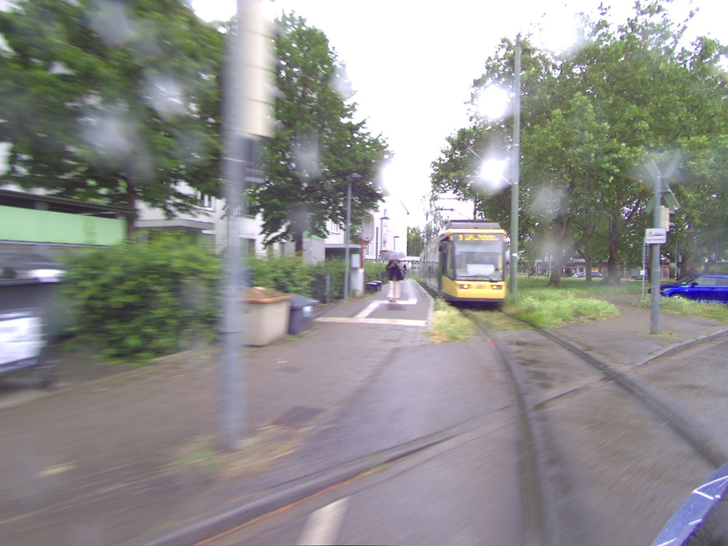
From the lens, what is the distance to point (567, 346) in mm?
8871

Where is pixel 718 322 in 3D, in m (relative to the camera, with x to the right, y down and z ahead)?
(10.08, 1.37, 13.33)

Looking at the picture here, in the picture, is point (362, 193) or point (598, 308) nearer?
point (598, 308)

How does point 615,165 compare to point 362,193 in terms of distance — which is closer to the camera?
point 362,193

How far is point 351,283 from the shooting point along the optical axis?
56.8ft

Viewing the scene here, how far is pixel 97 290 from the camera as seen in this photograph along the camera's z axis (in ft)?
21.0

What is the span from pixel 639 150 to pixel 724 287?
263 inches

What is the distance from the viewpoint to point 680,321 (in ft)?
43.6

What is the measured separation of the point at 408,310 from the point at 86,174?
8.92 meters

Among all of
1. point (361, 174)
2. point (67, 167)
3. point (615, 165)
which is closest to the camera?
point (67, 167)

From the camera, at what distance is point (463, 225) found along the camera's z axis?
17570 millimetres

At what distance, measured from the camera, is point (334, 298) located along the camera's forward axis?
643 inches

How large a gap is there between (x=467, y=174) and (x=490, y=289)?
10709 millimetres

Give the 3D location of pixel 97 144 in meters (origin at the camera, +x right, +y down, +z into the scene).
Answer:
(-4.52, -2.09, 7.44)

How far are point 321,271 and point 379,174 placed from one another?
4.69 m

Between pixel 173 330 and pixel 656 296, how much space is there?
18937 millimetres

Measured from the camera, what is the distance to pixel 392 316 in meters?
12.3

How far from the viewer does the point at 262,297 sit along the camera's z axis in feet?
24.3

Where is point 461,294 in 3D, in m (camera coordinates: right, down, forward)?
(3.50, 0.73, 16.48)

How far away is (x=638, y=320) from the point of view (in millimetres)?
13252

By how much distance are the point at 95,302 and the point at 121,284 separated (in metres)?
0.41

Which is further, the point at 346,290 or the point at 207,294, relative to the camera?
the point at 346,290

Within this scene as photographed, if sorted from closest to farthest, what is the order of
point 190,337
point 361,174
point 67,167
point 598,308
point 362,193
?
point 190,337 < point 67,167 < point 598,308 < point 361,174 < point 362,193
